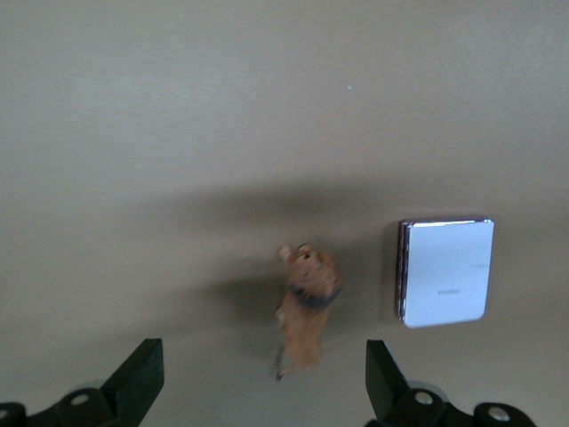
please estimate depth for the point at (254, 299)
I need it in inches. The point at (254, 299) sits about 10.7 inches away.
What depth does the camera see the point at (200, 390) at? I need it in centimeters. It's about 28.3 centimeters away.
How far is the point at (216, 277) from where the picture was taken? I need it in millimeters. 265 millimeters from the camera.
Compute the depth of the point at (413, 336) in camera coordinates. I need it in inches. It's 11.9 inches away.
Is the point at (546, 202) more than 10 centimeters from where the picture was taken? Yes
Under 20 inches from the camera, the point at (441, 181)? Yes
